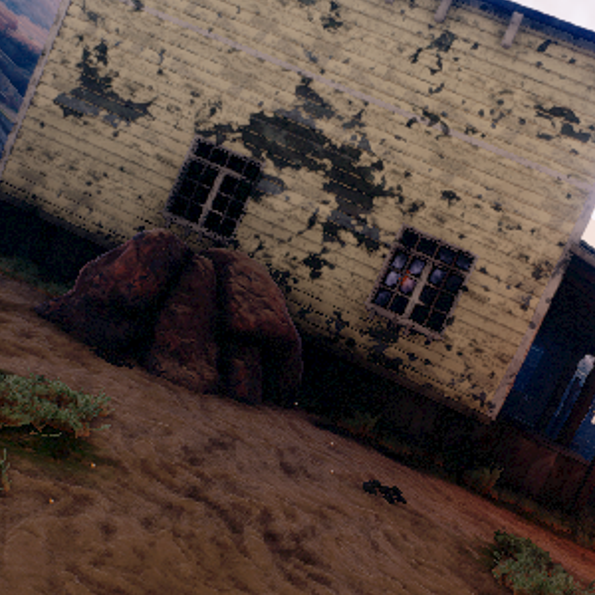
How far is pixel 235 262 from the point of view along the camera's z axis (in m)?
9.29

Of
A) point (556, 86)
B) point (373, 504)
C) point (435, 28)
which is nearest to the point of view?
point (373, 504)

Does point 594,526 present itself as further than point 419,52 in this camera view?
No

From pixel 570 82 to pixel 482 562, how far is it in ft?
26.8

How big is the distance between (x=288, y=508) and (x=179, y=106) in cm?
910

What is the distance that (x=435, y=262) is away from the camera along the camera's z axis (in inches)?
415

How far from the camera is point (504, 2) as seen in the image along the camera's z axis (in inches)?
416

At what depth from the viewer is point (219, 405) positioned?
7.30 metres

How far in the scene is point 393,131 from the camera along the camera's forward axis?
11.0m

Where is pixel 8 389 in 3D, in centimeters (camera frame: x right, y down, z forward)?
(-199, 68, 466)

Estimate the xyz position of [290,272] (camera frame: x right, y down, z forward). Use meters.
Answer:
(-0.06, -0.36, 11.18)

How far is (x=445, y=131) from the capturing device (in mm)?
10778

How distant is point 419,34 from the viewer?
11101mm

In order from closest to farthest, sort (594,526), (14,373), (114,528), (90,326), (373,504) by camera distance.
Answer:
(114,528) < (14,373) < (373,504) < (90,326) < (594,526)

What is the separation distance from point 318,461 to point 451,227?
5.35 m

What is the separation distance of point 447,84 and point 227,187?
7112 millimetres

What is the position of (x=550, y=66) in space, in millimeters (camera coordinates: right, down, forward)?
(4120, -3659, 10462)

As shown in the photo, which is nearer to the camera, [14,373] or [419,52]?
[14,373]

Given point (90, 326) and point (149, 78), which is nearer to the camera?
point (90, 326)

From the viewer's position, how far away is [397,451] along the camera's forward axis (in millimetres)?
9467

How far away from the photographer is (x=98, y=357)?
23.8ft

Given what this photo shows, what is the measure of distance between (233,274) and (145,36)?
5683mm

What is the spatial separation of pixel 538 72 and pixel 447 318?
13.8ft
